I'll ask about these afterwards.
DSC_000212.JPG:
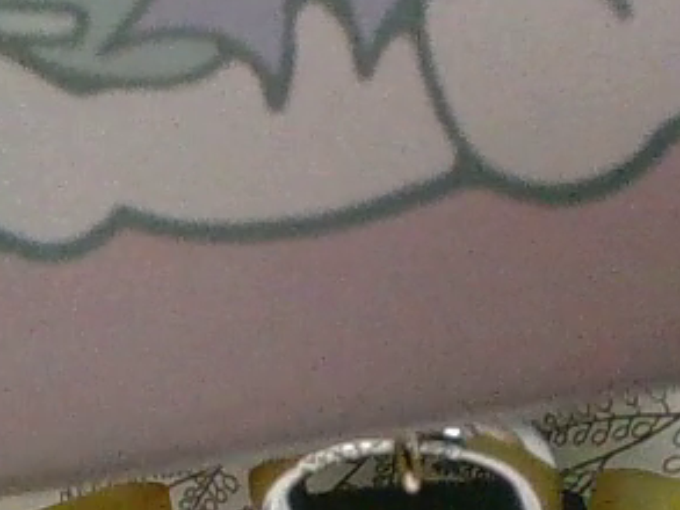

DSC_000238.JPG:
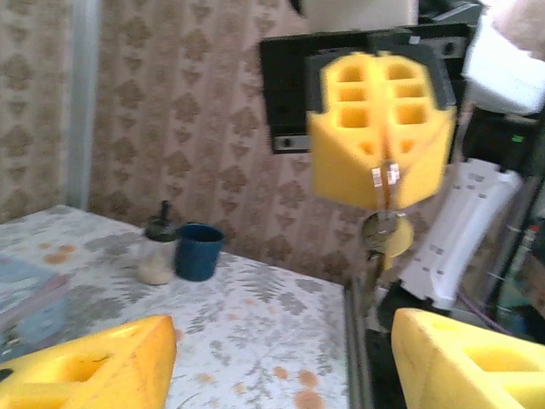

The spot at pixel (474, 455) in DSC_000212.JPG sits 0.083 metres from the camera.
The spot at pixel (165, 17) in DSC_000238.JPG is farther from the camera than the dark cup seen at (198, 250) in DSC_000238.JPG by 0.123 metres.
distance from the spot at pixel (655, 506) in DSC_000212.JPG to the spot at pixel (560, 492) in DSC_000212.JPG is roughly 0.010 metres
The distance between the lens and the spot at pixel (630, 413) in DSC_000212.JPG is 0.107 metres.
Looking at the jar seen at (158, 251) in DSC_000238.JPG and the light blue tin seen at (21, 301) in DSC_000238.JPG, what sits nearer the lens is the light blue tin.
